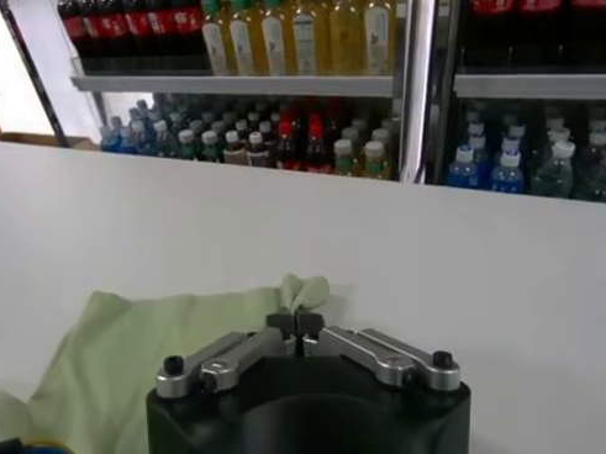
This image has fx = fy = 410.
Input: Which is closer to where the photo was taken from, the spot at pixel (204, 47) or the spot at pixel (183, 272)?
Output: spot at pixel (183, 272)
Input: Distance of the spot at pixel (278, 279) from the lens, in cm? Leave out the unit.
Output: 24.7
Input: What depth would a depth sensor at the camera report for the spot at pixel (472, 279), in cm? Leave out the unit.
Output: 23.0
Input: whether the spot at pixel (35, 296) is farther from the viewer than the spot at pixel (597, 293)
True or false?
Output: true
